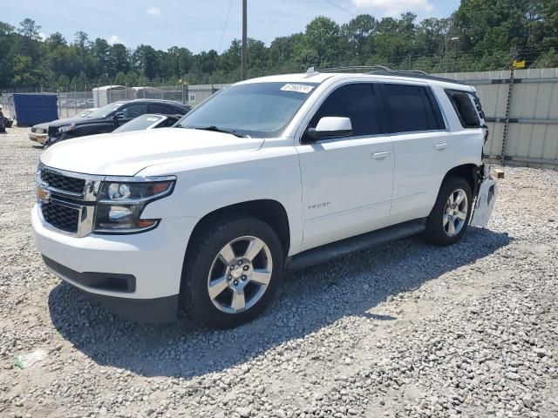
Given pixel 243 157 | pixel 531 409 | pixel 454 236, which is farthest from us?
pixel 454 236

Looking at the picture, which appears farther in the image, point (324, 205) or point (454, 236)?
point (454, 236)

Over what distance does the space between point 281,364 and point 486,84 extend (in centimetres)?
1102

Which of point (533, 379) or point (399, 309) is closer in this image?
point (533, 379)

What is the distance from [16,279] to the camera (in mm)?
4449

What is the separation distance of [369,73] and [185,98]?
18.5 metres

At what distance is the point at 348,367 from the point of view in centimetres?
317

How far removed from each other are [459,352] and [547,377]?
0.56 m

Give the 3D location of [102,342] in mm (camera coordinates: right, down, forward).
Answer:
(-1287, 976, 3430)

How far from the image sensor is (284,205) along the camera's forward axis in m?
3.68

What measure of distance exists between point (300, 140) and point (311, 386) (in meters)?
1.89

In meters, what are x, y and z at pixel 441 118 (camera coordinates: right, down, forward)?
(1.84, -1.02, 5.33)

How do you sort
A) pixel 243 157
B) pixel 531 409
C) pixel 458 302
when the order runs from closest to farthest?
pixel 531 409, pixel 243 157, pixel 458 302

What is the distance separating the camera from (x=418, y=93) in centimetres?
515

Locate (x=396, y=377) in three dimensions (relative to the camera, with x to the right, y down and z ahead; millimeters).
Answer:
(762, 1096, 3057)

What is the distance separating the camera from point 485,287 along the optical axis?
4.49m

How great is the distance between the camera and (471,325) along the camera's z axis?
3.74m

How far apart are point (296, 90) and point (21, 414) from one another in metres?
3.16

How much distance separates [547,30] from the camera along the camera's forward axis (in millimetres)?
59812

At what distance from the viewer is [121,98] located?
29.6 meters

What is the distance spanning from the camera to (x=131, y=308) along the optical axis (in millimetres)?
3127

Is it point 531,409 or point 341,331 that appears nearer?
point 531,409

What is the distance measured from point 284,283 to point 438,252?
2.05 metres
